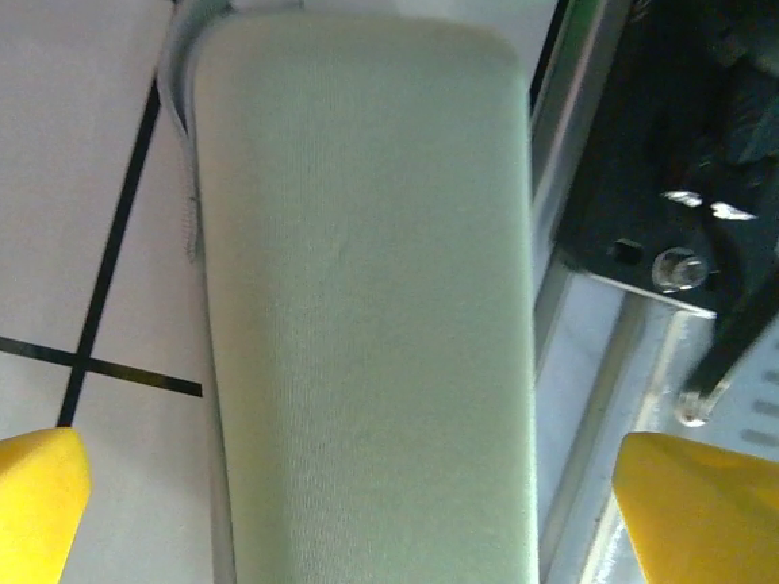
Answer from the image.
Input: Where should a robot be, right or left of the metal rail at column 597, row 368, to pull it away from the side edge of the picture it's nearest?
Output: left
Input: Tapping the metal rail at column 597, row 368 on its right edge sends it which way, away from the centre or toward the centre of the image?
Output: toward the centre
